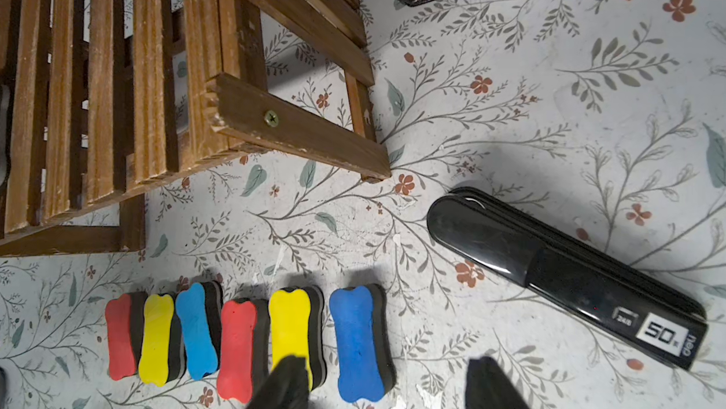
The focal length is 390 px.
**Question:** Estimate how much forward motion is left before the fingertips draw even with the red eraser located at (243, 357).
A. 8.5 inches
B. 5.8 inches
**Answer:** B. 5.8 inches

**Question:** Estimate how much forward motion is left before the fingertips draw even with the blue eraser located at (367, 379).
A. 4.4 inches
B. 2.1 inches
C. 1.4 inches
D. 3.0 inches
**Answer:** A. 4.4 inches

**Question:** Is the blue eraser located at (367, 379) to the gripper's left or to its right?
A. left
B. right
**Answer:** A. left

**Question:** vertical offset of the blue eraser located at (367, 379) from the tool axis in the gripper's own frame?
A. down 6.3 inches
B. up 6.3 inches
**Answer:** A. down 6.3 inches

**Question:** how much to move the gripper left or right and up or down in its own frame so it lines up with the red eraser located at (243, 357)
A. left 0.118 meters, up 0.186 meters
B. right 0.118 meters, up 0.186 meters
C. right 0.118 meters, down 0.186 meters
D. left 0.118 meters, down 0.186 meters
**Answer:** D. left 0.118 meters, down 0.186 meters

